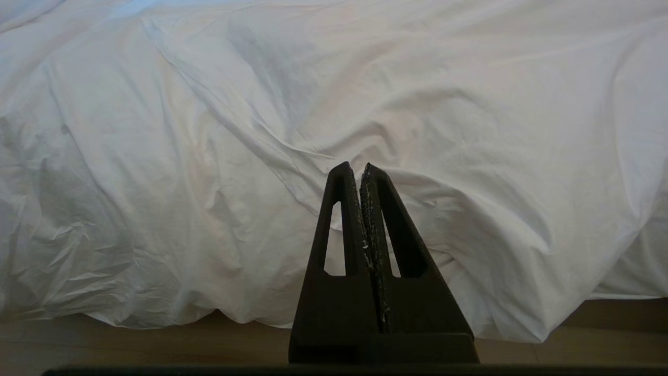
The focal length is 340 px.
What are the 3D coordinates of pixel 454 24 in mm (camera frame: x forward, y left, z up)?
(394, -140, 193)

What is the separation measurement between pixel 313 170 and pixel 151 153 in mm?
214

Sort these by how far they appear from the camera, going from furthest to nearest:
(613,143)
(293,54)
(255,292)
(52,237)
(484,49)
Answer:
(52,237)
(255,292)
(293,54)
(484,49)
(613,143)

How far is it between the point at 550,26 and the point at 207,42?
0.457 m

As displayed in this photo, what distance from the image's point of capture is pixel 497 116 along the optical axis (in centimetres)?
33.8

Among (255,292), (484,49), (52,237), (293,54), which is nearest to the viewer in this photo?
(484,49)

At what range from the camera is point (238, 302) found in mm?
476

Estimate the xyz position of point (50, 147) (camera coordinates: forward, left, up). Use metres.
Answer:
(0.443, 0.379, 0.055)

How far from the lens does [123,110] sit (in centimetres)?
44.4

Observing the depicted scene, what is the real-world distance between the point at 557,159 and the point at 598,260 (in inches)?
4.38

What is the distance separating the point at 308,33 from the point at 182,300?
39.4 cm

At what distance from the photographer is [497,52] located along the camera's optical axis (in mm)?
373

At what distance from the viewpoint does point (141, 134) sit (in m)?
0.431

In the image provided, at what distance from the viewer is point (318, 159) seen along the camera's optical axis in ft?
1.215

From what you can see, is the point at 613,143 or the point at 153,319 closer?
the point at 613,143

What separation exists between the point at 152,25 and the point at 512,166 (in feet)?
1.862

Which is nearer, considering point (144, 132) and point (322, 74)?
point (322, 74)

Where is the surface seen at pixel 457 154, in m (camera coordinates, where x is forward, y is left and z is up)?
(0.346, -0.126, 0.035)

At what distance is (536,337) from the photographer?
34.8 centimetres

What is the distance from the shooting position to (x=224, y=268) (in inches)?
17.59

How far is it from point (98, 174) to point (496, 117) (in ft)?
1.563

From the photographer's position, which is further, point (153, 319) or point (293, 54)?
point (153, 319)

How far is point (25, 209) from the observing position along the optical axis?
47.5cm
